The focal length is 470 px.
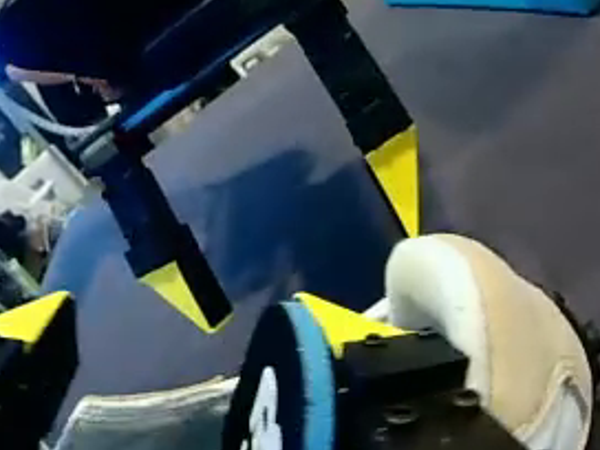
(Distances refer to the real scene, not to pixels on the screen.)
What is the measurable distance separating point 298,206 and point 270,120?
0.695 ft

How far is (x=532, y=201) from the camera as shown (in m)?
0.232

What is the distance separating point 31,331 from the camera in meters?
0.089

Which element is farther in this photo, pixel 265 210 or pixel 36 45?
pixel 265 210

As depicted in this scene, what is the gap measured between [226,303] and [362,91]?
10.5 cm

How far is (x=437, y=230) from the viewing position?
265mm

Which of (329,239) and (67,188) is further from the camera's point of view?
(67,188)

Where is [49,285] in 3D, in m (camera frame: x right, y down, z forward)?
(-0.348, 0.100, 0.593)

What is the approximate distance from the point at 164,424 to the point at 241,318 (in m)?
0.175

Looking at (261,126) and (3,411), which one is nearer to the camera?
(3,411)

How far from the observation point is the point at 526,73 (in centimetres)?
30.4

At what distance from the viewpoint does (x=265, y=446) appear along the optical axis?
92 mm

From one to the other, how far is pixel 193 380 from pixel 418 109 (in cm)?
26.8

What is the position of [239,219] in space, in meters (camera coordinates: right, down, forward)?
(-0.055, -0.005, 0.424)

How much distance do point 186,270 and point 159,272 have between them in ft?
0.037

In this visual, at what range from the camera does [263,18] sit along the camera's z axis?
0.497 feet

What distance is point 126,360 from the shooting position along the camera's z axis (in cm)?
35.0

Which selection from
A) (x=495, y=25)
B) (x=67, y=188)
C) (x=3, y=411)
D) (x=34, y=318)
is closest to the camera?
(x=3, y=411)

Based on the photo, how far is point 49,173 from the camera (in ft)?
12.542

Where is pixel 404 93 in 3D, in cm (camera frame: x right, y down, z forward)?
(9.7, -11.2, 39.9)

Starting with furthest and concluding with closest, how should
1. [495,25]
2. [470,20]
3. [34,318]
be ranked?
1. [470,20]
2. [495,25]
3. [34,318]

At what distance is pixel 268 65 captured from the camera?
75.5 centimetres

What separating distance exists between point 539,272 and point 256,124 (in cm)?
44.0
